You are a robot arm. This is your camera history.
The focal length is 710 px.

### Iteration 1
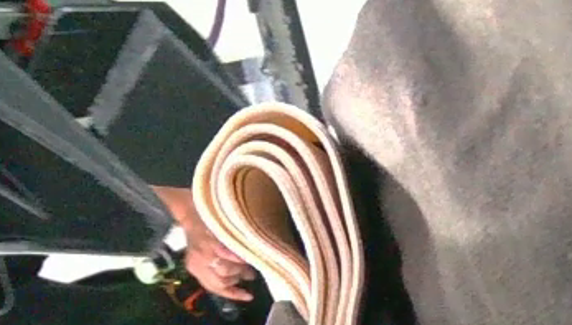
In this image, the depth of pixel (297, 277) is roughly 123 millimetres.
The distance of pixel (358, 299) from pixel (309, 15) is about 146 millimetres.
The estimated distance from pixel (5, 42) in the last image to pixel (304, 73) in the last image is 120 millimetres.

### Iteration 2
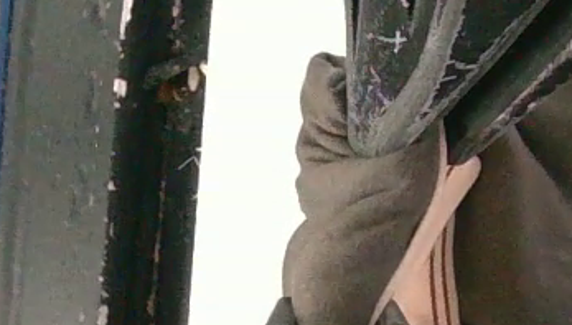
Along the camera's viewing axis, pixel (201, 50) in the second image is 250 millimetres out.
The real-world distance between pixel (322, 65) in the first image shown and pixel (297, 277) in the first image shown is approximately 130 millimetres.
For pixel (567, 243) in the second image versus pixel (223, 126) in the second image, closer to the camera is pixel (567, 243) in the second image.
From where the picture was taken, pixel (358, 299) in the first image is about 117 millimetres away.
